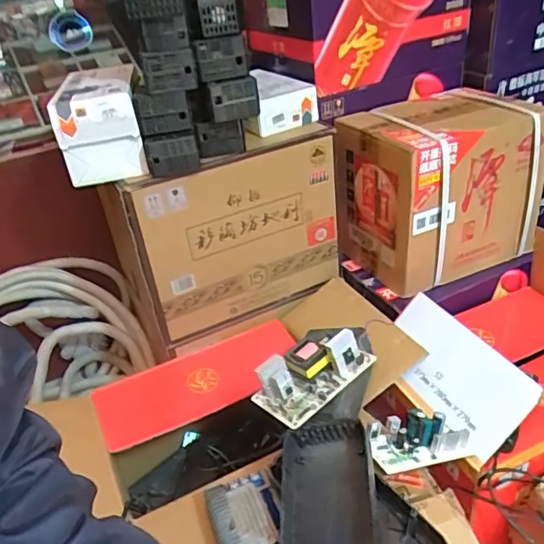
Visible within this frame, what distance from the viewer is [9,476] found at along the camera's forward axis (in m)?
0.315

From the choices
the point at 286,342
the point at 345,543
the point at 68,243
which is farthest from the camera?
the point at 68,243

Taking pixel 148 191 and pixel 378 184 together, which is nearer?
pixel 148 191

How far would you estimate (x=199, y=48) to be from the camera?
0.740 meters

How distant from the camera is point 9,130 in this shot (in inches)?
40.44

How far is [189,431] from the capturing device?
3.413 feet

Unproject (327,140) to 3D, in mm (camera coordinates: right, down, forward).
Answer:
(92, -220, 883)

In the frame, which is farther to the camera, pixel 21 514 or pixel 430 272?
pixel 430 272

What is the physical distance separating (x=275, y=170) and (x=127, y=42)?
1.935 ft

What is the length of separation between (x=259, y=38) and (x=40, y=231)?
636mm

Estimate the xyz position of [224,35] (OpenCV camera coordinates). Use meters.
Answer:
(-0.065, -0.325, 0.725)

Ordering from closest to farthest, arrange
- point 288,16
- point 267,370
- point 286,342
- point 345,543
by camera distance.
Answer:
point 345,543
point 267,370
point 288,16
point 286,342

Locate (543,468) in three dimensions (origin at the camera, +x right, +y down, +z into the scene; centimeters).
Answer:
(40.3, 29.1, 78.4)

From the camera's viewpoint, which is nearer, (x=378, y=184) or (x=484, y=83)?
(x=378, y=184)

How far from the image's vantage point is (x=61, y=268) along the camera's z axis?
117.7cm

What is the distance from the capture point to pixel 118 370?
1.284 m

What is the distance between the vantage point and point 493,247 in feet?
3.270

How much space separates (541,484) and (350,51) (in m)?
0.755

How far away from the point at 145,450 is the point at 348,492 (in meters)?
0.547

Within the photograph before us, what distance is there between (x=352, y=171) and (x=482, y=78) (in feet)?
1.106

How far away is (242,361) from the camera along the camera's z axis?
0.958m

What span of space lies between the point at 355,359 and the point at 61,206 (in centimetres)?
78.0

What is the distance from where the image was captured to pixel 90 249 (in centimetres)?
122.3
